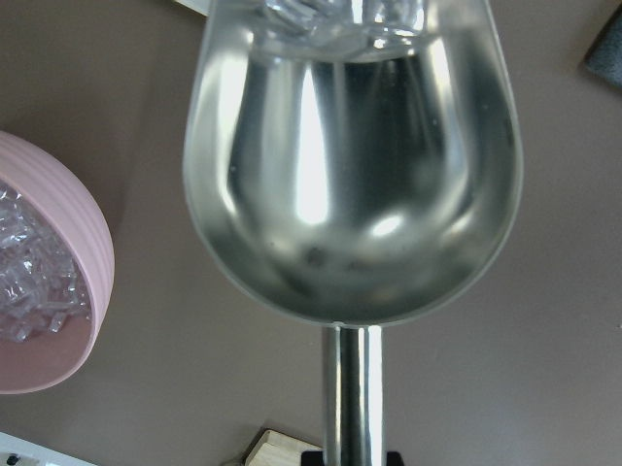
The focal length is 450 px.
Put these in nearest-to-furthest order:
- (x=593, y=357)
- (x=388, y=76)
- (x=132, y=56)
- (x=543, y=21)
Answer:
(x=388, y=76)
(x=543, y=21)
(x=132, y=56)
(x=593, y=357)

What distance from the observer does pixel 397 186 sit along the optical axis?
0.138 metres

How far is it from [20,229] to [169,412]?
25.5 cm

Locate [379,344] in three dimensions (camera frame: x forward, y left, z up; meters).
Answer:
(0.112, -0.017, -0.028)

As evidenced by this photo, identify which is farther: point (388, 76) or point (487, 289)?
point (487, 289)

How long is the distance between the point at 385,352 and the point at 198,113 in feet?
1.032

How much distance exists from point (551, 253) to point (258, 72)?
0.961 ft

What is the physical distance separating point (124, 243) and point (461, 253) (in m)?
0.306

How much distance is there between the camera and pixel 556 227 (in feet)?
1.106

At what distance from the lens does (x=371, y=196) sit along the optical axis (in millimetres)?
134

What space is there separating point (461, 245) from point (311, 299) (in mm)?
54

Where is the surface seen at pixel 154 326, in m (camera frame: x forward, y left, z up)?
(0.414, 0.146, -0.088)

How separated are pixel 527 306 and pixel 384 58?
288 mm

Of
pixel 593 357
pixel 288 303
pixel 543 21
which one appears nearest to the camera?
pixel 288 303

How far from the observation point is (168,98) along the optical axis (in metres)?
0.311

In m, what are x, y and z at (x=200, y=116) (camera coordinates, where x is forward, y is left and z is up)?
(0.150, 0.037, 0.039)

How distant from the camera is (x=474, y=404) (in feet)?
1.418

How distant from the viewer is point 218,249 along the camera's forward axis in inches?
5.24

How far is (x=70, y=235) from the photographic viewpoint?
266mm

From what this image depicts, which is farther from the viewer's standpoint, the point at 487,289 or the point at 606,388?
the point at 606,388

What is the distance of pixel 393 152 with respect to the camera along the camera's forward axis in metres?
0.143

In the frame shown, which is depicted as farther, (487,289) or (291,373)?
(291,373)

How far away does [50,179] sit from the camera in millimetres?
276
